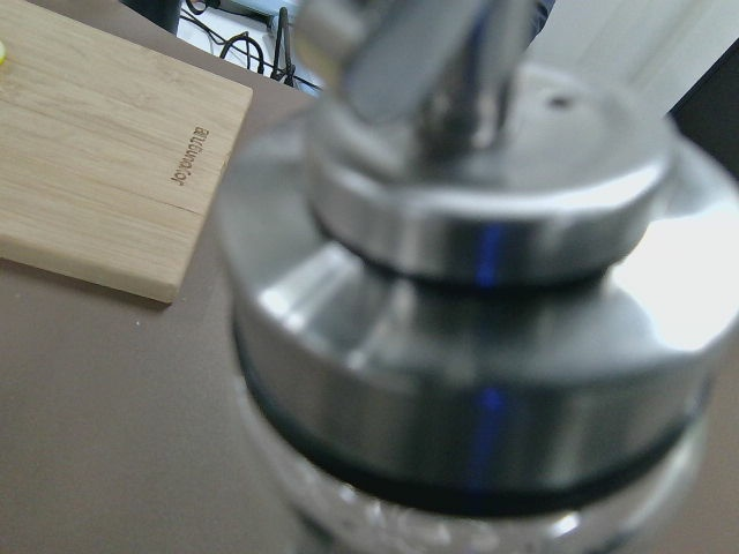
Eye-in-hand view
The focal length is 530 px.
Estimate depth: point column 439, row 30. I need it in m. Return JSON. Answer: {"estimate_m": 0.178}
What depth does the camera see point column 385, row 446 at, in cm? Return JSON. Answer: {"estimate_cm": 18.3}
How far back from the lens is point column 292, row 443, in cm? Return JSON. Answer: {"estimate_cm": 20.2}
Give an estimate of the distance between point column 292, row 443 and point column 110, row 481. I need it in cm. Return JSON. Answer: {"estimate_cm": 9.9}
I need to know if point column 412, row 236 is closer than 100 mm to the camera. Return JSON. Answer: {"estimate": false}
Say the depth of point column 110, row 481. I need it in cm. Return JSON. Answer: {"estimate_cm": 23.9}
